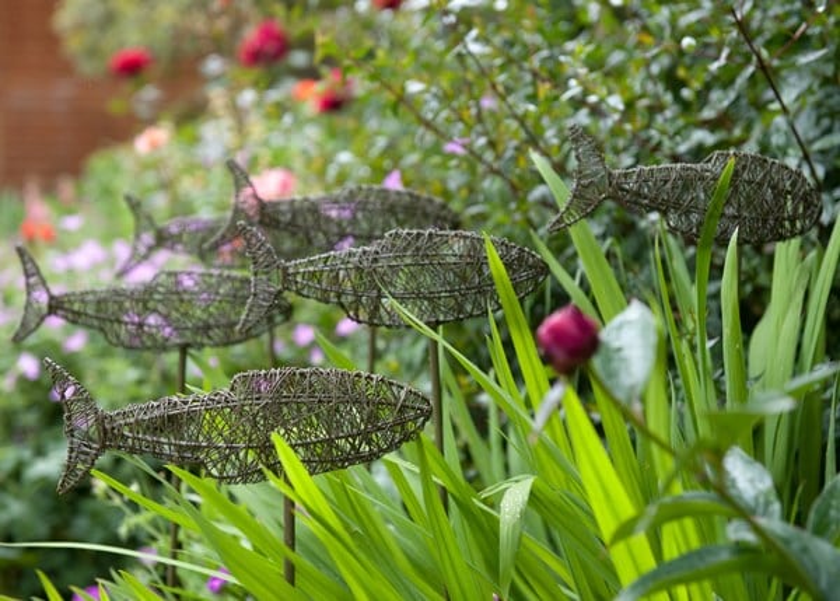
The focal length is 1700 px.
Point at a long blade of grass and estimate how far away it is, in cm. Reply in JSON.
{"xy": [703, 290], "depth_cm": 145.0}
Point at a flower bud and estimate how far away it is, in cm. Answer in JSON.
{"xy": [567, 338], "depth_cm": 102.5}
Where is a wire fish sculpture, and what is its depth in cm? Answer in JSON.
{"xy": [248, 423], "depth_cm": 137.1}
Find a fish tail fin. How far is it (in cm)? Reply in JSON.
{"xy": [76, 426], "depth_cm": 136.4}
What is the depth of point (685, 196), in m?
1.481
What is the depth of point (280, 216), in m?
1.925
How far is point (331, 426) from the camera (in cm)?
137.7
